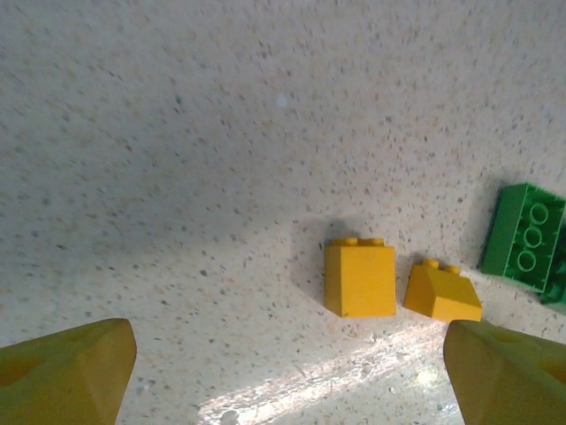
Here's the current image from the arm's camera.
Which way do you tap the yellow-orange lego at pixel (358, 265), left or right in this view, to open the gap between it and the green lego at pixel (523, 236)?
Left
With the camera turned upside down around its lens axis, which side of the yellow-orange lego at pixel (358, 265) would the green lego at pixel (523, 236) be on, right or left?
Left
